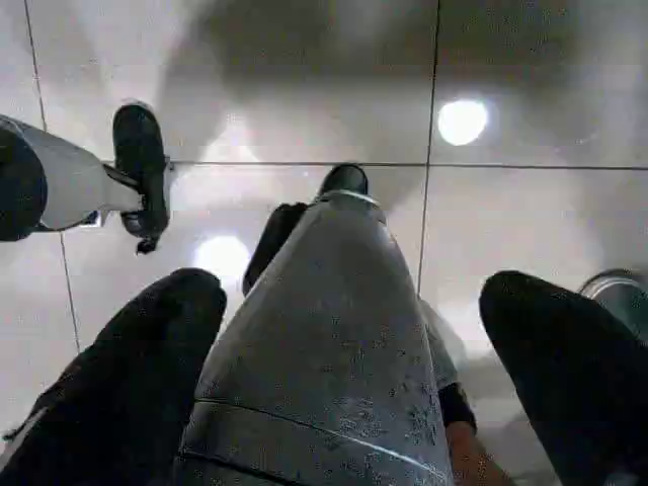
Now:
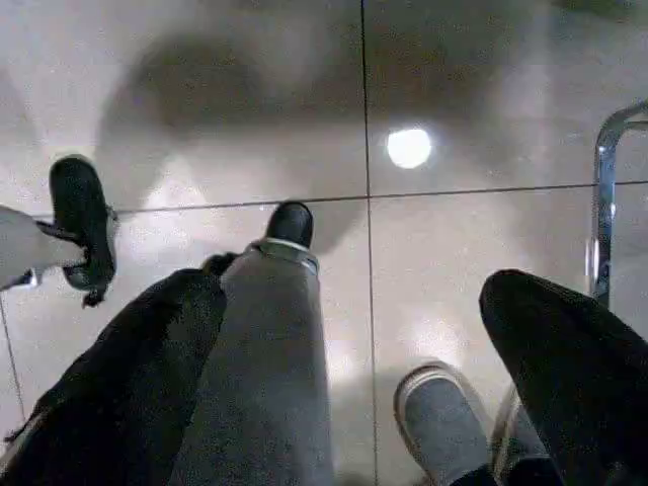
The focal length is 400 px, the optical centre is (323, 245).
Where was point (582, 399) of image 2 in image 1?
on the gripper
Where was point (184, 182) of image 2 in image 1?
[242, 137]
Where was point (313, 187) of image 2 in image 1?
[370, 151]
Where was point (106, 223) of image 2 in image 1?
[164, 172]
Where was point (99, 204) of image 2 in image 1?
[158, 152]
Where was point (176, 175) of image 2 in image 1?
[235, 130]
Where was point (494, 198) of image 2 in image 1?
[561, 177]
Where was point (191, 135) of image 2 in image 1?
[253, 88]
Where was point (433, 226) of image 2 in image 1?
[492, 201]
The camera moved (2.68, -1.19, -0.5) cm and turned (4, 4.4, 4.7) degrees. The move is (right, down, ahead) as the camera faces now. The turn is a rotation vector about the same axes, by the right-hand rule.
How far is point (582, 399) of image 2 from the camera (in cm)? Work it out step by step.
Same point in image 1: it moves with the camera, so can't triangulate
Depth by eye: about 6.6 cm
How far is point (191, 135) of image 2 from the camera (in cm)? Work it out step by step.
Same point in image 1: (253, 88)
Lens distortion: small
With the camera's turn undone = (253, 88) rotated by (-4, -4.4, -4.7) degrees = (211, 124)
Shift in x = 211 - 191 = 20 px
Pixels from centre = 211 - 323 = -112 px
Depth = (focal length * move right - pixels from centre * move ahead) / shift = (400 * 2.68 - (-112) * (-0.5)) / 20 = (1072 - 56) / 20 = 1016 / 20 = 50.8 cm
